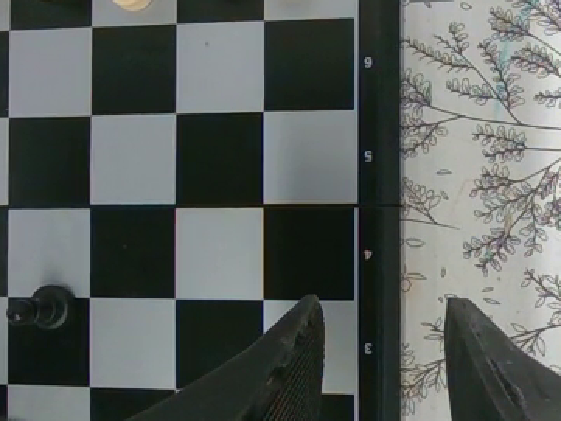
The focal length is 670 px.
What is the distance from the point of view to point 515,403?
8.2 cm

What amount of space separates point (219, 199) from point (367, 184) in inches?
2.04

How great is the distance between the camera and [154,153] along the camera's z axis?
247mm

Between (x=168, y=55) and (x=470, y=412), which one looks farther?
(x=168, y=55)

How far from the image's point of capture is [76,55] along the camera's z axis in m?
0.26

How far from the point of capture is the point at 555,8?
0.23 meters

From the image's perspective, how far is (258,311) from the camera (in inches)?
9.24

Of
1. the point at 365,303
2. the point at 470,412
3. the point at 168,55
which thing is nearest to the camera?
the point at 470,412

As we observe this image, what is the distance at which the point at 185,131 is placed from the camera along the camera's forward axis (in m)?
0.24

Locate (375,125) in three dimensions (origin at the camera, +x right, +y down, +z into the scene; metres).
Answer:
(0.033, -0.029, 0.227)

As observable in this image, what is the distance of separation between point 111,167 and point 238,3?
2.87 inches

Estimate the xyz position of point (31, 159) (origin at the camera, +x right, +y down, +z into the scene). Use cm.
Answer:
(-8.8, -1.8, 25.9)

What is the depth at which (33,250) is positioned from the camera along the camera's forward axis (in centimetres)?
25.7

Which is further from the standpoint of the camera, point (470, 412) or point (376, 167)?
point (376, 167)

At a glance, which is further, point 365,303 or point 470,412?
point 365,303

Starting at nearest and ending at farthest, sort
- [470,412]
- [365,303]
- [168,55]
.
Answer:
[470,412]
[365,303]
[168,55]

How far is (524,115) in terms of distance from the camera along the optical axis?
0.753 ft

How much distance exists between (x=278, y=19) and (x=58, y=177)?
97 millimetres

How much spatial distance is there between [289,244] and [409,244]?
1.70 inches

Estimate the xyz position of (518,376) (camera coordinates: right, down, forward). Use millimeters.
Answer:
(34, 24, 91)

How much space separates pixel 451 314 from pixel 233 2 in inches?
6.08

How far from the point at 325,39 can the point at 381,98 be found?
0.093 feet

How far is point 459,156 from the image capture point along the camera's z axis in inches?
9.25
